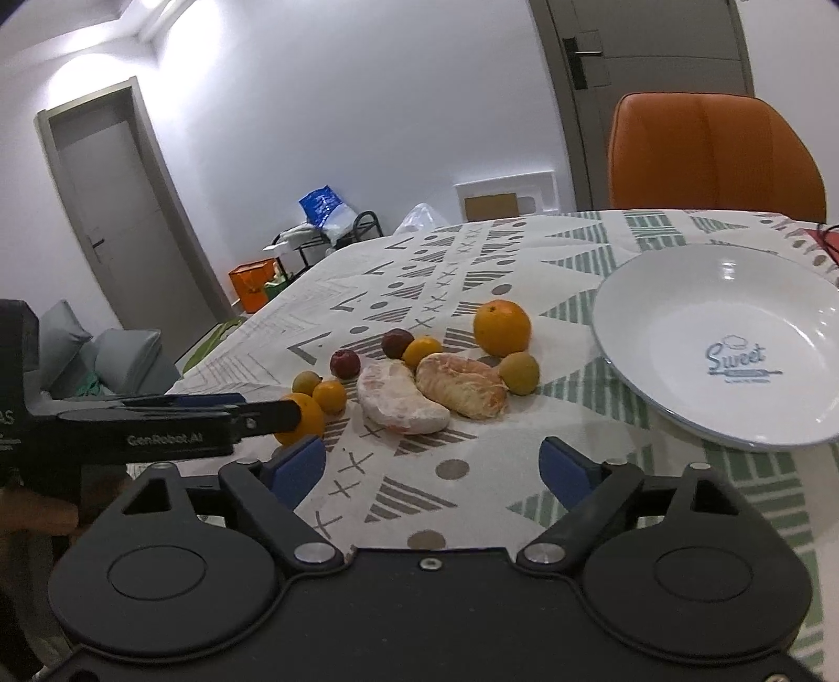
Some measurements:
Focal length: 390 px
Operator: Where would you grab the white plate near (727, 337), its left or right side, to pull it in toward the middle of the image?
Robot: left
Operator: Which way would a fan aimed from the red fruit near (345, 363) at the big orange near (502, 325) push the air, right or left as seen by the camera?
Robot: right
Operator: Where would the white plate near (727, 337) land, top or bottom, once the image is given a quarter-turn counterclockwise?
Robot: top
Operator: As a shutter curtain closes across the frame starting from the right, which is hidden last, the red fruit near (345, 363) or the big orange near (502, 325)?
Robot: the red fruit
